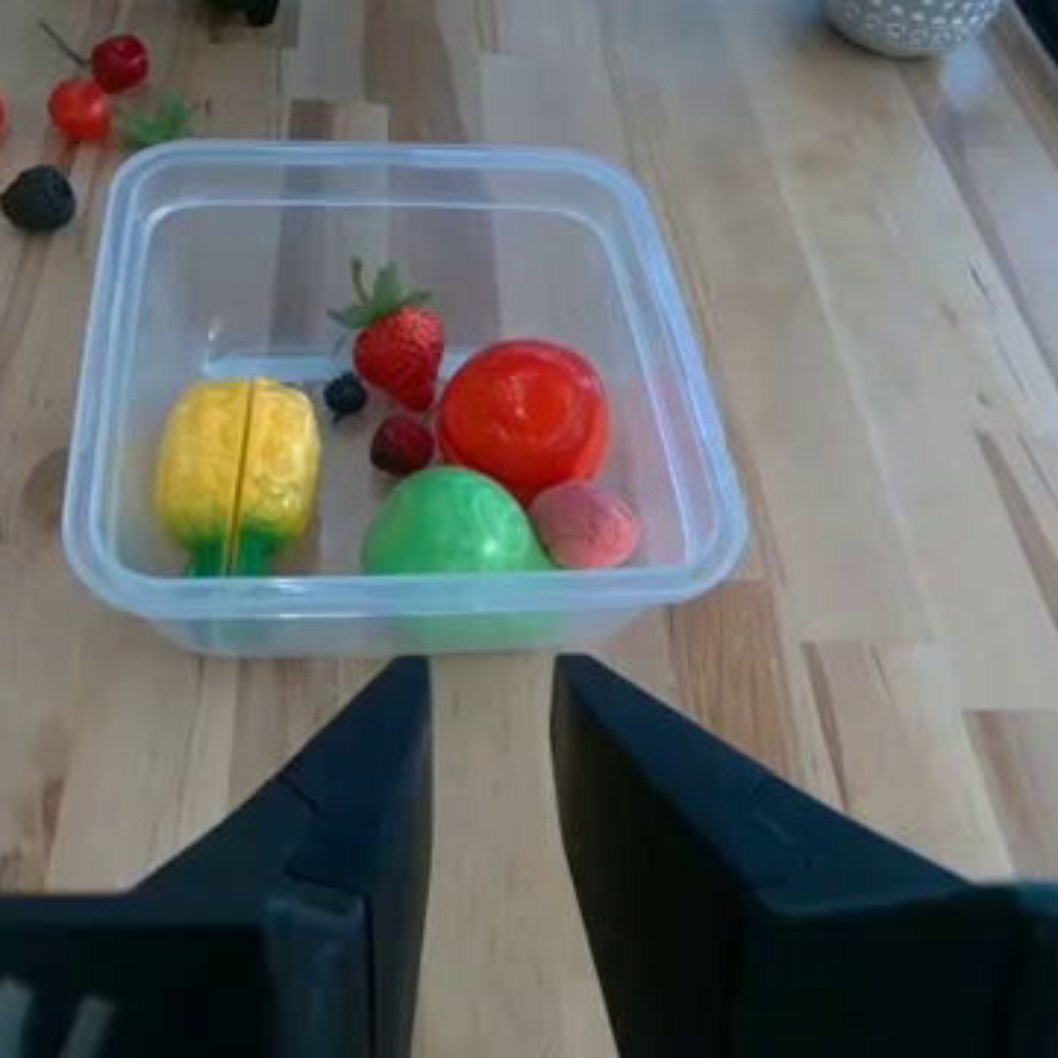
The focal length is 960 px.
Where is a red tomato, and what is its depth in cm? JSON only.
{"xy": [521, 412], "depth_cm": 28.9}
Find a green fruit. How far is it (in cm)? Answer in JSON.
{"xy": [451, 530], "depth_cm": 25.7}
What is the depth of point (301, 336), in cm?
35.7
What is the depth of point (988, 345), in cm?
39.7
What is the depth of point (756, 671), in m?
0.30
